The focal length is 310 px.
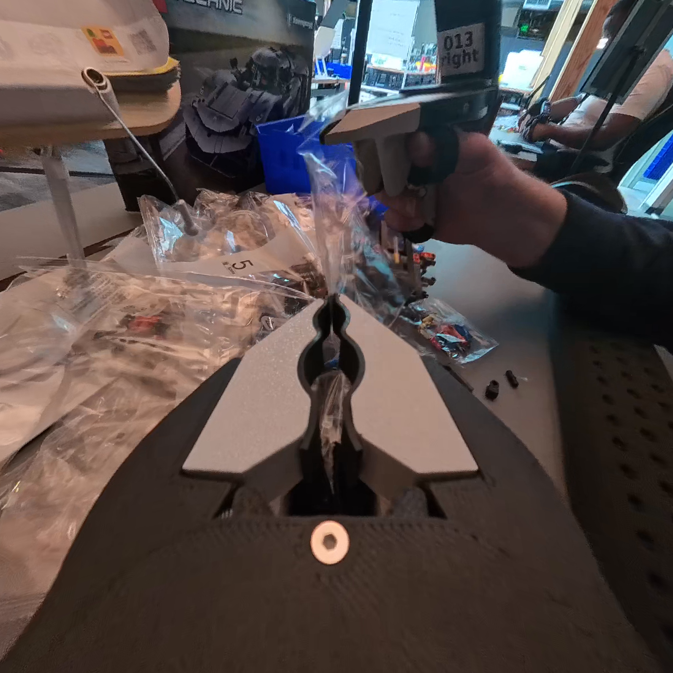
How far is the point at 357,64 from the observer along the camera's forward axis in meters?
1.25

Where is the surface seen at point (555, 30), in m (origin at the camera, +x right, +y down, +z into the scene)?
(3.145, -4.416, 4.348)

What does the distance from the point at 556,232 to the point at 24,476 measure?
1.402 ft

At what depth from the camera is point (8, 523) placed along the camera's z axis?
160 millimetres

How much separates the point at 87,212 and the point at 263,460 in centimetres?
52.0

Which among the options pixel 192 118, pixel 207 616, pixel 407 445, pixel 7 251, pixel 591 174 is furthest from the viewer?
pixel 591 174

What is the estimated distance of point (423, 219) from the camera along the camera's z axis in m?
0.28

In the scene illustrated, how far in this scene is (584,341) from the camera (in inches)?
11.98

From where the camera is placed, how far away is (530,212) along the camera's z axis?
26.7cm

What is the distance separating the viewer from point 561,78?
2800mm

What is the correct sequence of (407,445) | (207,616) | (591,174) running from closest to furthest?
1. (207,616)
2. (407,445)
3. (591,174)

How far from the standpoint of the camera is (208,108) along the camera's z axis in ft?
1.37

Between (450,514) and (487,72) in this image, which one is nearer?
(450,514)

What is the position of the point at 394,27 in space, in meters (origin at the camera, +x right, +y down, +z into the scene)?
(0.825, -4.382, 4.252)

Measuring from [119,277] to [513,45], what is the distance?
23.279 ft

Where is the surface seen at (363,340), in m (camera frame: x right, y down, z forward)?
(0.009, 0.001, 0.103)

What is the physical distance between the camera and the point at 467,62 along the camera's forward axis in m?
0.24

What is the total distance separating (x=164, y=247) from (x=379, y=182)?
0.699ft

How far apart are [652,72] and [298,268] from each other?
197.2 centimetres

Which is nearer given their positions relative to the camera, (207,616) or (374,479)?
(207,616)

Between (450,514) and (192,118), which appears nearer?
(450,514)

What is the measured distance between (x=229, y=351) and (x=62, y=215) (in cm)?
16.0

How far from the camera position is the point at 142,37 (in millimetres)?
188
